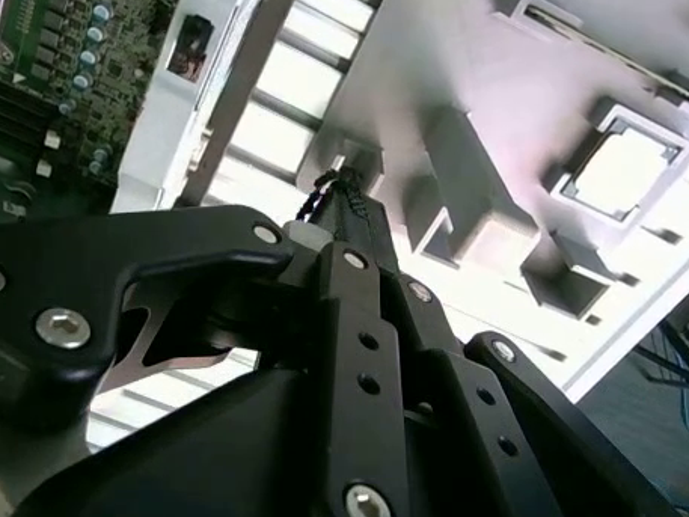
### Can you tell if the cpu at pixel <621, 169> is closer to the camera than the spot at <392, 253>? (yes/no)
No.

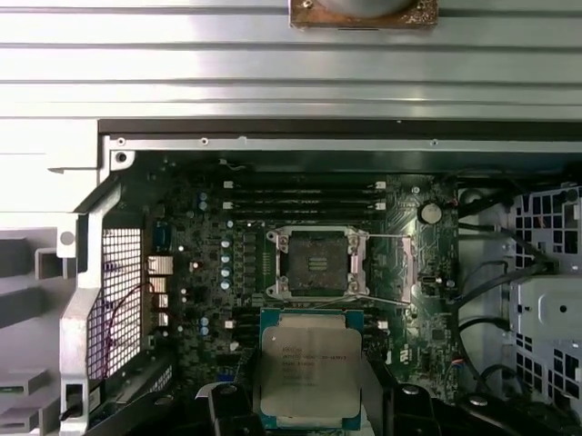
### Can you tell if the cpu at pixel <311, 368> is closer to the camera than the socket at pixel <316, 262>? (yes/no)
Yes.

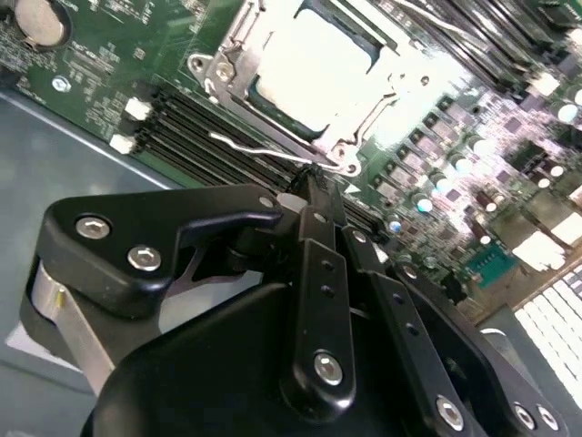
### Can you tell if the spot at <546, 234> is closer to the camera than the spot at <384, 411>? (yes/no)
No.

